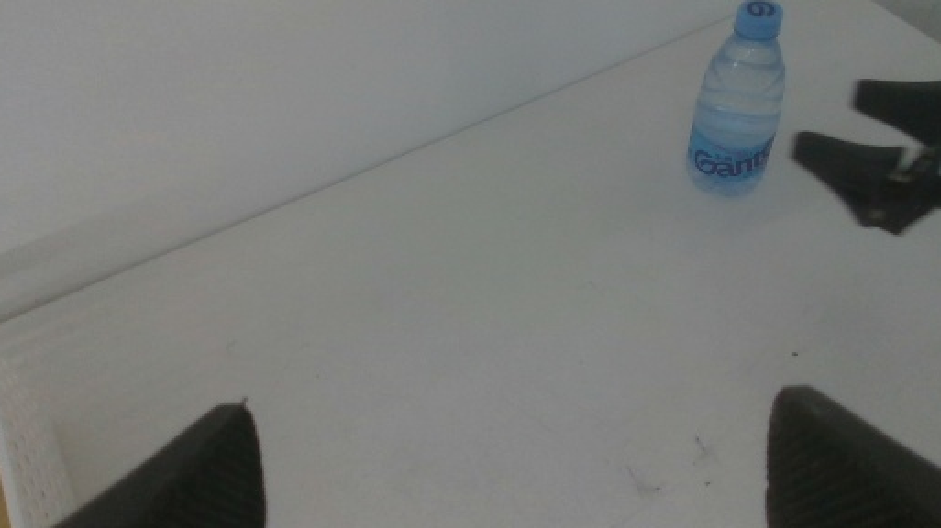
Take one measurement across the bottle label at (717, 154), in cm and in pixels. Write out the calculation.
True size ≈ 6.2 cm
Opposite edges: (688, 151), (768, 161)
Size in the image = √((768 - 688)² + (161 - 151)²) = 81 px
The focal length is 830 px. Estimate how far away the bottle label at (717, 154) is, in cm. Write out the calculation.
Distance = focal length × true size / size in the image = 830 × 6.2 / 81 = 63.5 cm
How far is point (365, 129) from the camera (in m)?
0.714
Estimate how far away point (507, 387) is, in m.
0.590
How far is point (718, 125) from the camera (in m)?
0.631
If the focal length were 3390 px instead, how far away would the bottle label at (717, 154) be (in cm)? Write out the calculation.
Distance = focal length × true size / size in the image = 3390 × 6.2 / 81 = 259.5 cm
